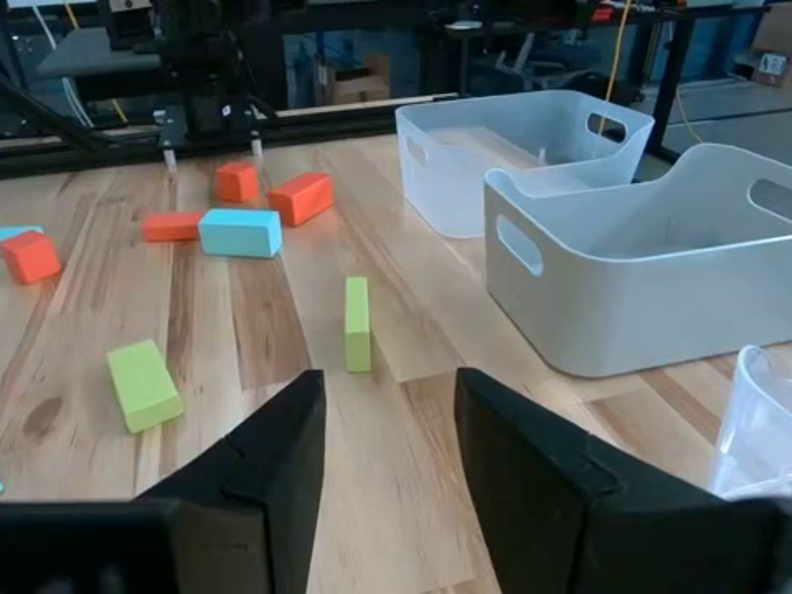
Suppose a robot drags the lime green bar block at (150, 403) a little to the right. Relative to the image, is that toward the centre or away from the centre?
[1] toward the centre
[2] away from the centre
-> [1] toward the centre
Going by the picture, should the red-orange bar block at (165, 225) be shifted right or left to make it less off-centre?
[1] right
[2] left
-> [1] right
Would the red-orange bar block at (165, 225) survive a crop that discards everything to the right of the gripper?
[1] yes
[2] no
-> [1] yes
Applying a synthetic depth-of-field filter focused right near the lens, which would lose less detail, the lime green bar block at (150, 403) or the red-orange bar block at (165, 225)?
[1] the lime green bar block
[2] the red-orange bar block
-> [1] the lime green bar block
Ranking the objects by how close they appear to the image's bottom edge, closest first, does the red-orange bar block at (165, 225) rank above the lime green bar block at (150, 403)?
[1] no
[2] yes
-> [1] no
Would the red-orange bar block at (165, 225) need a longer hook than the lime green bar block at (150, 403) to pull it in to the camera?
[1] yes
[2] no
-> [1] yes
